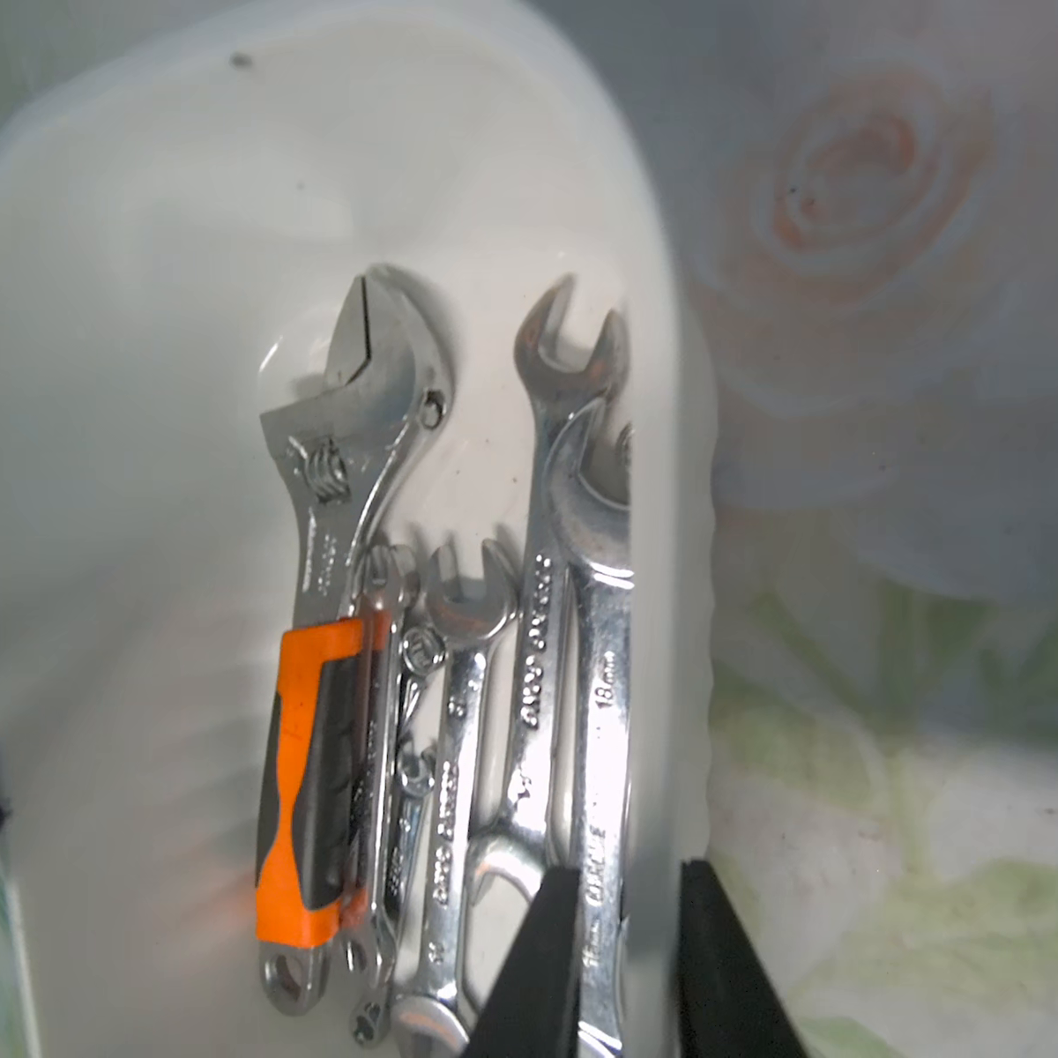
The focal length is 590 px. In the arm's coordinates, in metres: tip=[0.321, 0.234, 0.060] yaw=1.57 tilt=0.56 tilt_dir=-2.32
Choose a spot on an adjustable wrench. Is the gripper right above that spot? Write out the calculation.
Adjustable wrench: at (348, 438)
Going straight down, the gripper lands at: (695, 755)
Gap right in the picture ≈ -0.097 m
Gap up in the picture ≈ 0.070 m
Picture right, in the arm's axes = (cos(yaw), sin(yaw)) = (cos(1.57), sin(1.57)) = (0.001, 1.000)
Picture up, in the arm's axes = (-sin(yaw), cos(yaw)) = (-1.000, 0.001)
Move = gap right × picture right + gap up × picture up = -0.097 × (0.001, 1.000) + 0.070 × (-1.000, 0.001) = (-0.070, -0.097) m
Goal = tip + move = (0.321, 0.234) + (-0.070, -0.097) = (0.251, 0.137) m
Distance to move = √((-0.070)² + (-0.097)²) = 0.120 m
Lined up (within 0.02 m)? 0.120 ≥ 0.02, so no
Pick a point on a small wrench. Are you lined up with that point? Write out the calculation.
Small wrench: at (472, 622)
Going straight down, the gripper lands at: (695, 755)
Gap right in the picture ≈ -0.059 m
Gap up in the picture ≈ 0.025 m
Picture right, in the arm's axes = (cos(yaw), sin(yaw)) = (cos(1.57), sin(1.57)) = (0.001, 1.000)
Picture up, in the arm's axes = (-sin(yaw), cos(yaw)) = (-1.000, 0.001)
Move = gap right × picture right + gap up × picture up = -0.059 × (0.001, 1.000) + 0.025 × (-1.000, 0.001) = (-0.025, -0.059) m
Goal = tip + move = (0.321, 0.234) + (-0.025, -0.059) = (0.296, 0.175) m
Distance to move = √((-0.025)² + (-0.059)²) = 0.064 m
Lined up (within 0.02 m)? 0.064 ≥ 0.02, so no
